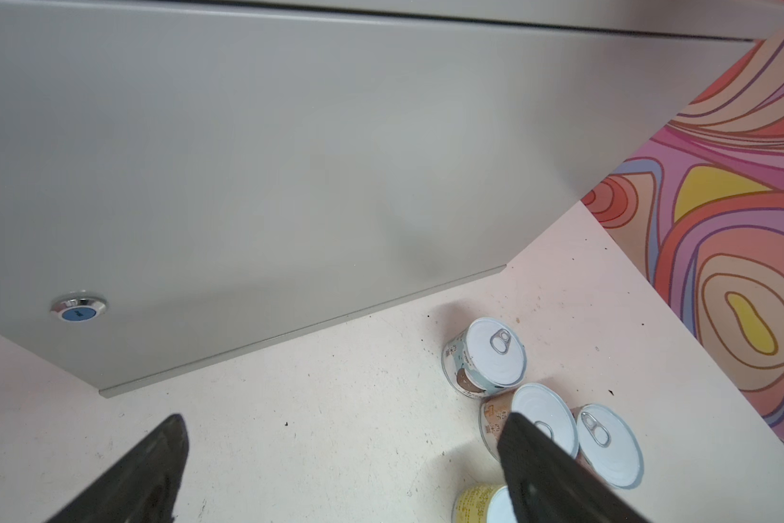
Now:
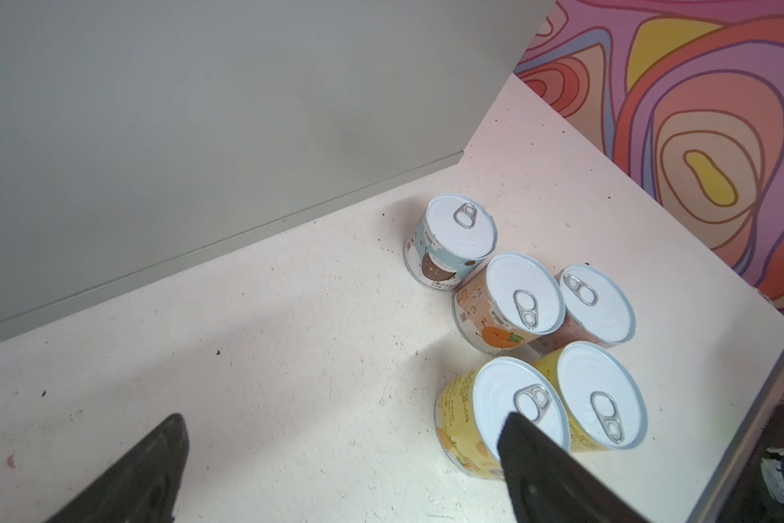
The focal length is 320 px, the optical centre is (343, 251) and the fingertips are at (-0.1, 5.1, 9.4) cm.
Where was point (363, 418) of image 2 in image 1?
[393, 504]
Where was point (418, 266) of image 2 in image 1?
[453, 374]
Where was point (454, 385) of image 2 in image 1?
[472, 494]
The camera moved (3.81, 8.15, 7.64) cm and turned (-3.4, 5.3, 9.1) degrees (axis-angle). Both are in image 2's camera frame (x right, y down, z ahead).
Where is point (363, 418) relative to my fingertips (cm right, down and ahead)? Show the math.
Same point in image 1: (393, 504)
Lens distortion: small, but non-square pixels can throw off triangulation
Depth by eye ≈ 26.2 cm
Right of the camera ≈ 1.7 cm
Down from the camera ≈ 12.8 cm
Offset = (right, down, depth) - fingertips = (1.7, 12.8, 26.2) - (-0.1, 5.1, 9.4) = (1.8, 7.7, 16.8) cm
Would closing now pinch that exact spot? no
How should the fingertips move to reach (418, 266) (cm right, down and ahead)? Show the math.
Same point in image 1: (453, 374)
Lens distortion: small, but non-square pixels can throw off triangulation
Depth by eye ≈ 33.2 cm
Right of the camera = (x - centre x) * depth / focal length = (418 - 343) * 33.2 / 320 = 7.8 cm
Down from the camera = (y - centre y) * depth / focal length = (266 - 251) * 33.2 / 320 = 1.6 cm
Offset = (right, down, depth) - fingertips = (7.8, 1.6, 33.2) - (-0.1, 5.1, 9.4) = (7.9, -3.5, 23.8) cm
Would closing now pinch that exact spot? no
